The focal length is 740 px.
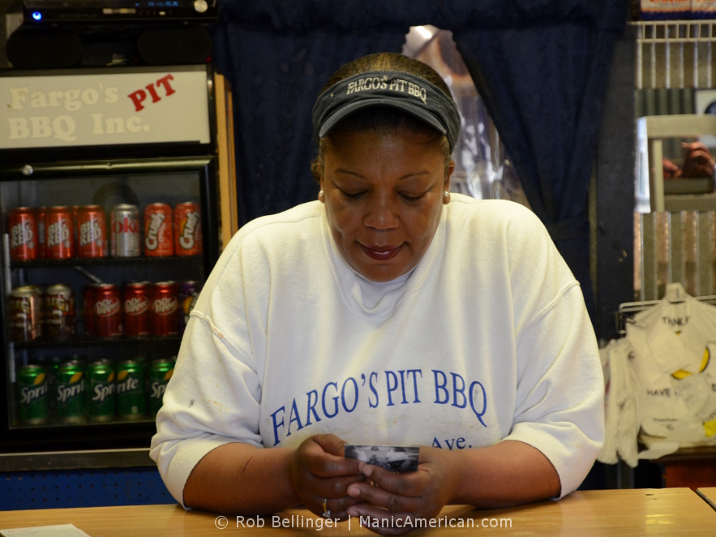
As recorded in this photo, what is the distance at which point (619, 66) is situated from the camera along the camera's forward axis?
3.24m

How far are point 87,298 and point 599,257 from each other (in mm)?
2190

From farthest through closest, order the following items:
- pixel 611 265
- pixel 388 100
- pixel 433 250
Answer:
pixel 611 265, pixel 433 250, pixel 388 100

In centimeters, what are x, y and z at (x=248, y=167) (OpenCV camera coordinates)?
(-47, -43, 319)

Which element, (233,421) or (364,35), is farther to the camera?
(364,35)

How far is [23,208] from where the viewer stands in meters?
2.89

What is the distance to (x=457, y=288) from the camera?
4.45ft

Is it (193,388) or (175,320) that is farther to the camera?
(175,320)

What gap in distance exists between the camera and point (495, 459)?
3.85 feet

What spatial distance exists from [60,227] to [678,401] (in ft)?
8.12

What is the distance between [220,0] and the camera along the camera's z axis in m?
3.12

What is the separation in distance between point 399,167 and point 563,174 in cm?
219

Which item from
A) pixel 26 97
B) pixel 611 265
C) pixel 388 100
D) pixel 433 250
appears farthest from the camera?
pixel 611 265

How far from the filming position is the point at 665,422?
2813 mm

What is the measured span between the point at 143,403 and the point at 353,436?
1854 mm

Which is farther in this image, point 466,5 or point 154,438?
point 466,5

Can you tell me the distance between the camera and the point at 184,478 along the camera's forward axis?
1207 mm

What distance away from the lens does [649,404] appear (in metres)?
2.85

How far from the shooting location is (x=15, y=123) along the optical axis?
277 centimetres

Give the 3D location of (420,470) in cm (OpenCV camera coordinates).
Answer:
(9, 29, 104)

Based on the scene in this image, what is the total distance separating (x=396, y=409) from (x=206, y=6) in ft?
6.53

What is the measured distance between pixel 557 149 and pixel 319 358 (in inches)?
87.2

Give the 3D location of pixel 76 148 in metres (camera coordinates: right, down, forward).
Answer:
(-1.05, -0.45, 2.78)
